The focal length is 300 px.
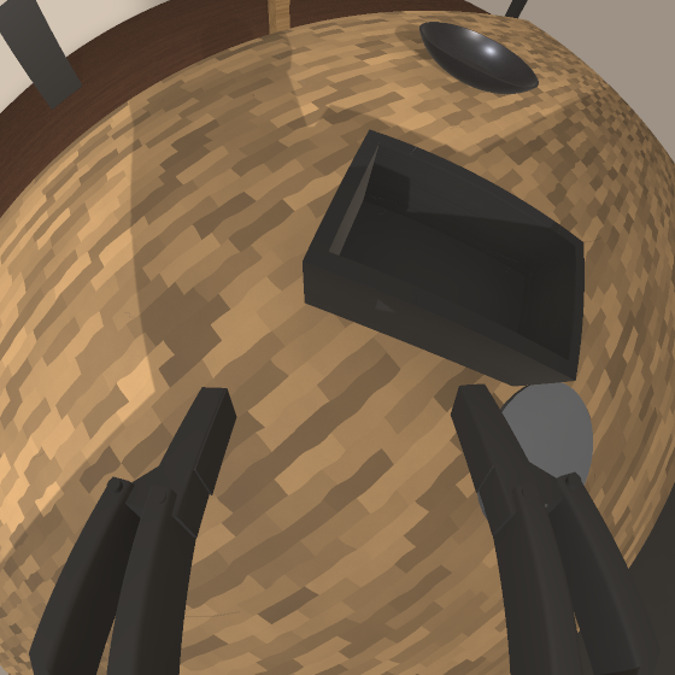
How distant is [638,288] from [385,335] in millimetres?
265

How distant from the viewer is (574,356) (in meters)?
0.106

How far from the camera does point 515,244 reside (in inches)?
5.58

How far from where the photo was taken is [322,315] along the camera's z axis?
15.0 centimetres

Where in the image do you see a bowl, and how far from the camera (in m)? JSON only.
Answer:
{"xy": [477, 57], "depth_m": 0.211}

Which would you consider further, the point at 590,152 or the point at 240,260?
the point at 590,152

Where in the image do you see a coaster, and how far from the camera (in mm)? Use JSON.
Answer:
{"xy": [551, 429], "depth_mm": 146}

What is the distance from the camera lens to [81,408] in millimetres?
128

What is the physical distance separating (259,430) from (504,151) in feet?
0.877

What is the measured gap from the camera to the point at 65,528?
11.1 centimetres

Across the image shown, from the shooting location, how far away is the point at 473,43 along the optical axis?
0.663 ft

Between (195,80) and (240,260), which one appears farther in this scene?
(195,80)

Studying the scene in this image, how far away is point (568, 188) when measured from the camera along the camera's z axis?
0.628ft

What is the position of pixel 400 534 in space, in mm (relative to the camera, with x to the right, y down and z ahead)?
(33, 103, 133)

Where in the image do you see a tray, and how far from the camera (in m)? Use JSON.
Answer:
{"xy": [452, 259], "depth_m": 0.160}

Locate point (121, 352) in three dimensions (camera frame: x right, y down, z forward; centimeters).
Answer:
(-11.8, 0.8, 13.7)

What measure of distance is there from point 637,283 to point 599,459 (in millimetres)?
171

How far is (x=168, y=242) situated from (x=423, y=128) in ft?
0.638

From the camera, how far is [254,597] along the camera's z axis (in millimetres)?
119
